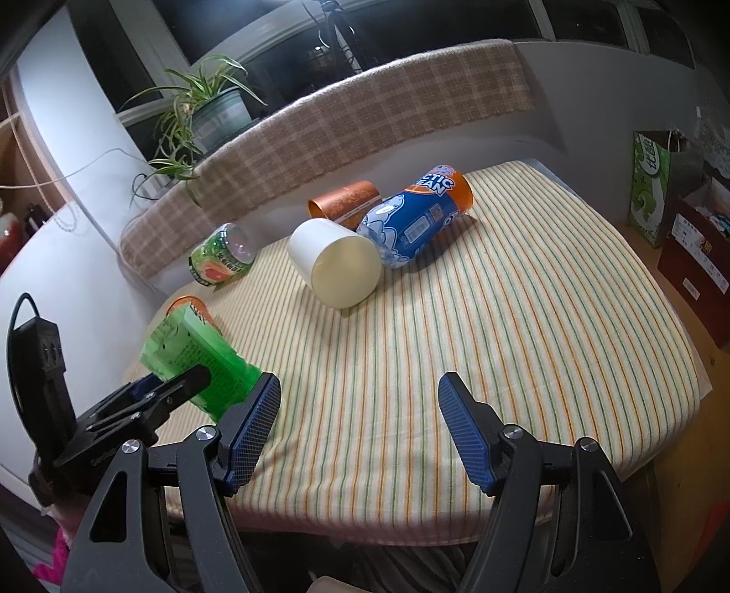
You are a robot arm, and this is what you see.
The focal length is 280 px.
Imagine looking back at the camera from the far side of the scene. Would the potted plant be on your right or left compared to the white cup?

right

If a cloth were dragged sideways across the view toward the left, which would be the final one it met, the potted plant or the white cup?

the potted plant

